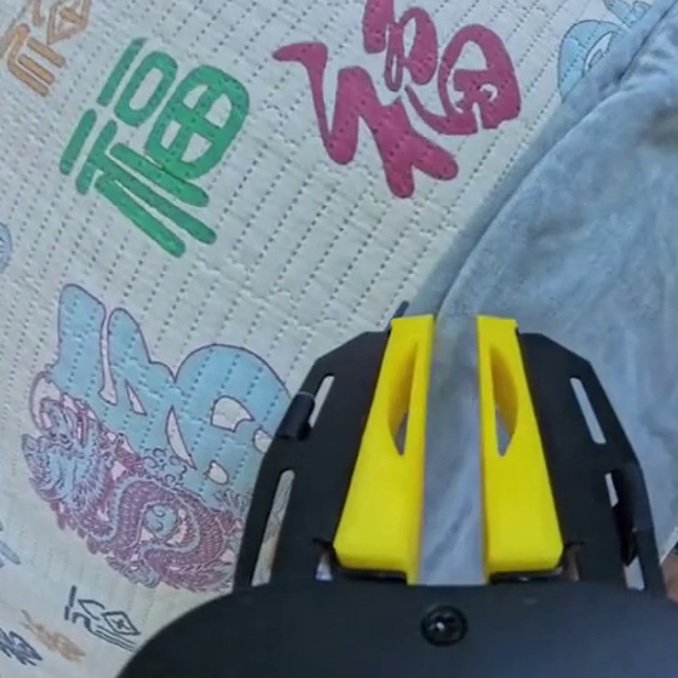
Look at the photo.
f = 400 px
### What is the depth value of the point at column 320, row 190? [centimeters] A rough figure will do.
roughly 18 centimeters

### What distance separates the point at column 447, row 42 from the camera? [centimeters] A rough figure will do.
roughly 16 centimeters

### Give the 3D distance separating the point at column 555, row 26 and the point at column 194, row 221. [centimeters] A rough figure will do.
roughly 22 centimeters

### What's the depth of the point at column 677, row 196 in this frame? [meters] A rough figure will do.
roughly 0.17 meters

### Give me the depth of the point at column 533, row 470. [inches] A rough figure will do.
roughly 3 inches

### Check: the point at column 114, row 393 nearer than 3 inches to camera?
no

